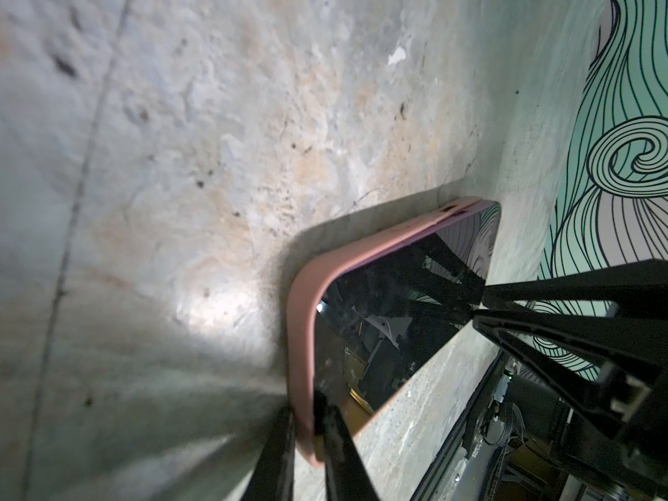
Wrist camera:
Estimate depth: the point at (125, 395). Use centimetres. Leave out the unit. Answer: 5.3
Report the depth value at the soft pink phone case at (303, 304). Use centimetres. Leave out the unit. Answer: 7.6
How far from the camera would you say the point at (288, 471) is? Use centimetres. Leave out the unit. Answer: 7.3
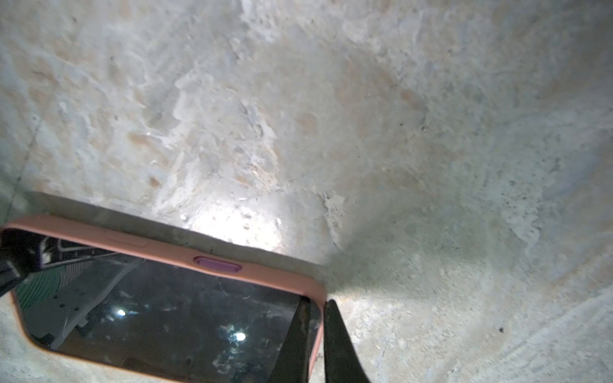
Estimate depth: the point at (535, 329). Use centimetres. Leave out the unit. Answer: 10.2
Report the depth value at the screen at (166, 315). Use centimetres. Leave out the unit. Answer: 10.5
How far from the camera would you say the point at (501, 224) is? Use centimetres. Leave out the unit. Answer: 8.8
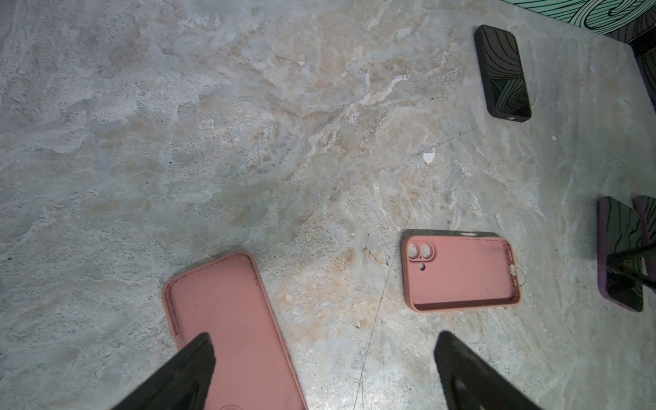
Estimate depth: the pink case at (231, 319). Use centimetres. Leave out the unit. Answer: 19.6
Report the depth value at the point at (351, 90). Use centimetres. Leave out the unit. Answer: 28.4
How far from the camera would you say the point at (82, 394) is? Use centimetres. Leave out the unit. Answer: 16.4
